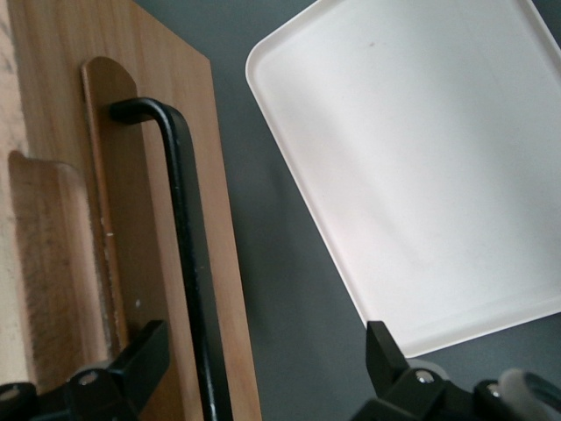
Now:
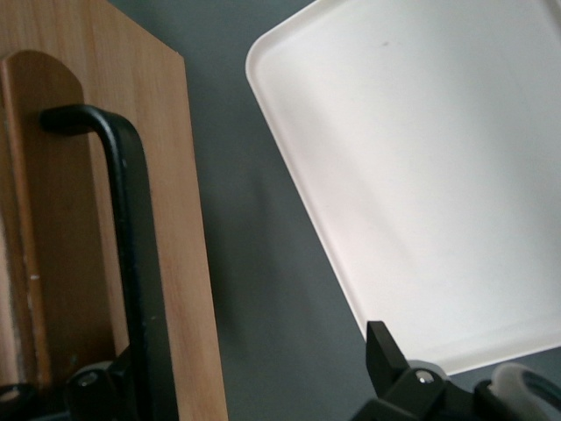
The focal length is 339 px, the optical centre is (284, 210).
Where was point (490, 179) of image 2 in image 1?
[472, 166]
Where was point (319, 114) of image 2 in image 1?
[314, 112]
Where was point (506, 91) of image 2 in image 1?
[484, 84]
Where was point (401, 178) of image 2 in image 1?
[390, 168]
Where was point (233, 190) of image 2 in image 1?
[237, 185]
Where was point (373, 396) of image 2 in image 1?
on the gripper
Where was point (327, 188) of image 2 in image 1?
[323, 179]
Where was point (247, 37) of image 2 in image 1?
[246, 43]
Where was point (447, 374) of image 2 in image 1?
[438, 348]
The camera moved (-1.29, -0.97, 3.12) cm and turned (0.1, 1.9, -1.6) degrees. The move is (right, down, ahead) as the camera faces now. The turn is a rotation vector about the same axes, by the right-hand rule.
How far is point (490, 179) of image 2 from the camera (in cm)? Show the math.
Same point in image 1: (472, 166)
Lens distortion: small
Corrected for the turn = (472, 166) rotated by (-0.1, -1.9, 1.6) degrees = (459, 172)
Shift in x = 459 − 490 = -31 px
Pixels from centre = 459 − 284 = 175 px
Depth = (focal length × move right − pixels from centre × move ahead) / shift = (339 × (-1.29) − 175 × 3.12) / (-31) = (-437.31 − 546) / (-31) = -983.31 / (-31) = 31.7 cm
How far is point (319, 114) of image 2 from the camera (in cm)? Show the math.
Same point in image 1: (314, 112)
Lens distortion: small
Corrected for the turn = (314, 112) rotated by (-0.1, -1.9, 1.6) degrees = (305, 114)
Shift in x = 305 − 319 = -14 px
Pixels from centre = 305 − 284 = 21 px
Depth = (focal length × move right − pixels from centre × move ahead) / shift = (339 × (-1.29) − 21 × 3.12) / (-14) = (-437.31 − 65.52) / (-14) = -502.83 / (-14) = 35.9 cm
